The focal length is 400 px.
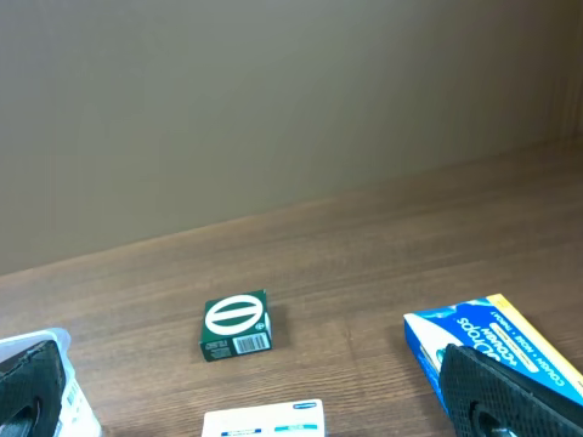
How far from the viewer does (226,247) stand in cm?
56.1

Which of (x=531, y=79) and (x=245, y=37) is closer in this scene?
(x=245, y=37)

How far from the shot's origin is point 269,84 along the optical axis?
55.7 centimetres

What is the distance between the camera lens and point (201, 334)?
367mm

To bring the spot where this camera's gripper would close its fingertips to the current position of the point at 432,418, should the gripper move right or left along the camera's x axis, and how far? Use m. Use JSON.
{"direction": "right", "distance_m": 0.104}

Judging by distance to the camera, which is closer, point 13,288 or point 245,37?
point 245,37

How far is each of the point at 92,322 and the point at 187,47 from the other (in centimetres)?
37.4

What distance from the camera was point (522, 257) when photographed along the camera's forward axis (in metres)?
0.412

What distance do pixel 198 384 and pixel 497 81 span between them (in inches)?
23.13

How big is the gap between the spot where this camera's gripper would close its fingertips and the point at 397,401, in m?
0.237

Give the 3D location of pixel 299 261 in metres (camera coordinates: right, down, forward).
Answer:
(0.009, 0.053, 0.489)

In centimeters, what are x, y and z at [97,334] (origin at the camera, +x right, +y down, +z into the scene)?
(-22.2, 13.3, 43.5)

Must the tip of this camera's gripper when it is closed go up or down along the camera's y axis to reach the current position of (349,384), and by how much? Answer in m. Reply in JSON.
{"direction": "down", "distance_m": 0.096}

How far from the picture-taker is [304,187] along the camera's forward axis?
2.086ft

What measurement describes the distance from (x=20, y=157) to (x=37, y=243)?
0.146 metres

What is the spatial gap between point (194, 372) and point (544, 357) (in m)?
0.273

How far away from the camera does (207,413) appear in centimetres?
31.0

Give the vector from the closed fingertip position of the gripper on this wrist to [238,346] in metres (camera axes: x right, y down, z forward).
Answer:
(-0.042, 0.084, 0.266)

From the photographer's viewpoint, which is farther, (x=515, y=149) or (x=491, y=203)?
(x=515, y=149)

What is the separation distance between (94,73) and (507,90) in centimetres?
60.3

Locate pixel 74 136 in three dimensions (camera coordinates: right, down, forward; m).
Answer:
(-0.314, -0.119, 0.547)

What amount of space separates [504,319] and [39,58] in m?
0.604

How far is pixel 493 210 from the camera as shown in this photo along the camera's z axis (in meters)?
0.507

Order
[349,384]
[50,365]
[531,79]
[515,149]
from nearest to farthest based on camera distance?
[50,365]
[349,384]
[531,79]
[515,149]

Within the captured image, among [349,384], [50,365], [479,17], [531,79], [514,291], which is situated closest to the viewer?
[50,365]

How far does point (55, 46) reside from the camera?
49.4 cm

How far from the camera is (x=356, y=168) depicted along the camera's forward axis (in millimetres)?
634
